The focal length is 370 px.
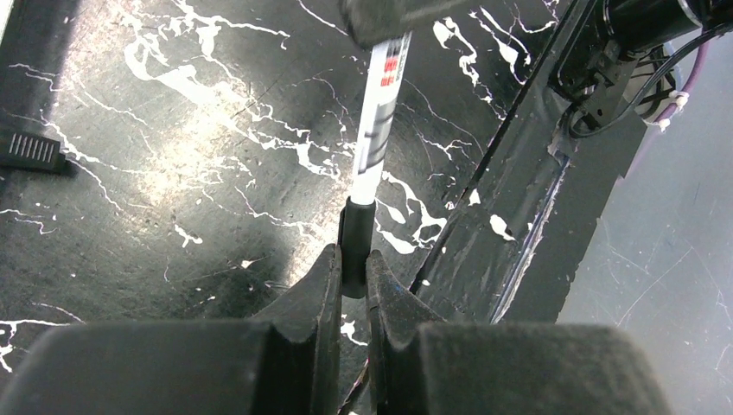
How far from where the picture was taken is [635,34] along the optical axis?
30.9 centimetres

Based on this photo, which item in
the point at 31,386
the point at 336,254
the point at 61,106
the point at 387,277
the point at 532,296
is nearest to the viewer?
the point at 31,386

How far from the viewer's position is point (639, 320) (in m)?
0.33

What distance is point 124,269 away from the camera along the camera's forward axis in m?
0.19

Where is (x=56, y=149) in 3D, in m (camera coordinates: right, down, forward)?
(-0.135, -0.028, 0.164)

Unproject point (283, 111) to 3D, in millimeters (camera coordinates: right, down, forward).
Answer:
(-46, -60, 225)

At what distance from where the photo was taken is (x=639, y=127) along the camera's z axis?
34.5 centimetres

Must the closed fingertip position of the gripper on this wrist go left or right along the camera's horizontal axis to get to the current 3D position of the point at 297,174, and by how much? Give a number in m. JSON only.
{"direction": "left", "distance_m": 0.035}

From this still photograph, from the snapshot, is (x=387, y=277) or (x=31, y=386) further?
(x=387, y=277)

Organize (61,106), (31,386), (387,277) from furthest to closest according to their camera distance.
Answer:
1. (61,106)
2. (387,277)
3. (31,386)

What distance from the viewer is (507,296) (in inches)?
10.92

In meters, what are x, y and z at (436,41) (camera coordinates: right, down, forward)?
(0.055, -0.122, 0.269)

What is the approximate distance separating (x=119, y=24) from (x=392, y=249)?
0.657ft

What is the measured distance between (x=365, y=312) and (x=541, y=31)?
10.62 inches

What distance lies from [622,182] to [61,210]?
413 millimetres

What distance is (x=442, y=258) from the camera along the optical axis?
262 mm

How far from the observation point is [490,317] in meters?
0.27

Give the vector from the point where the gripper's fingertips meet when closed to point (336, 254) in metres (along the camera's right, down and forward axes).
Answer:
(-0.006, -0.002, -0.014)

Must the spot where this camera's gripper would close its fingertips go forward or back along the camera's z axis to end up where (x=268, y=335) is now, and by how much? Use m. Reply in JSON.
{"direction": "back", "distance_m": 0.116}

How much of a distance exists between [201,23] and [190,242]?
0.407 feet

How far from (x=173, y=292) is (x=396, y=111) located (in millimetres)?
175

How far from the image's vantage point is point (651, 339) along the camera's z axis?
334mm

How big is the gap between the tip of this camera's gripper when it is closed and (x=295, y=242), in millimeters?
81

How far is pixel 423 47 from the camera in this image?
0.27 metres

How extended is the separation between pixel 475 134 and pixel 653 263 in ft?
0.73
